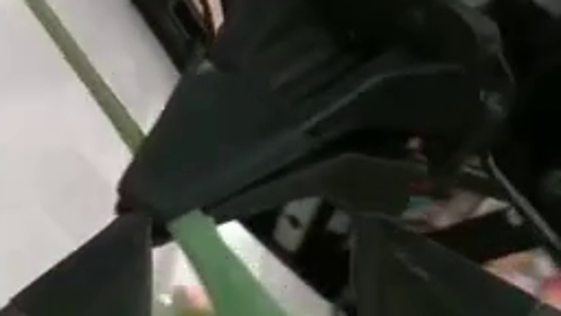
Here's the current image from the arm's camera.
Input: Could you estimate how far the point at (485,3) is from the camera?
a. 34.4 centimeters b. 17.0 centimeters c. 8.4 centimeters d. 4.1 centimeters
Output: b.
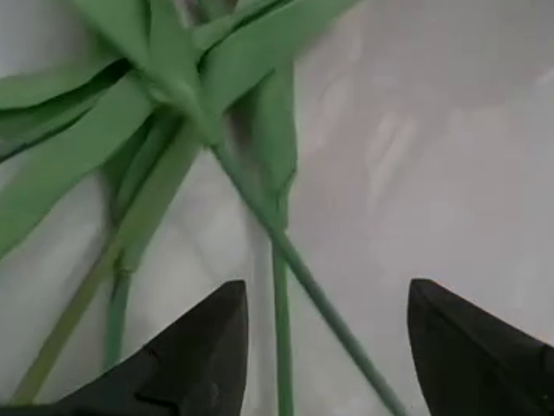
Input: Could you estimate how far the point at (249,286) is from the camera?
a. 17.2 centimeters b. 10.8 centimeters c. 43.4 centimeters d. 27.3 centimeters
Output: a.
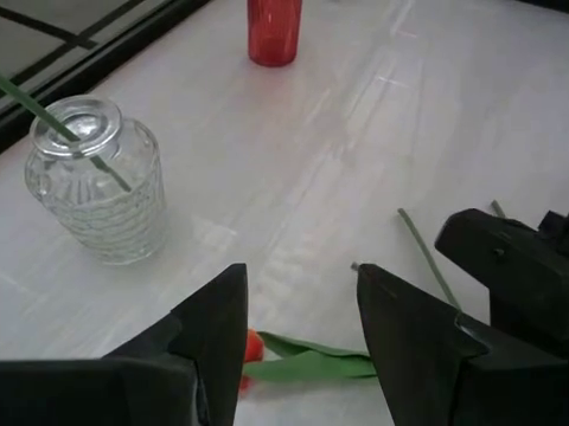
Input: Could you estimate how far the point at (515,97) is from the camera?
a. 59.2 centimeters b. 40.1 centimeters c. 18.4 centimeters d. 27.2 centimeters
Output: b.
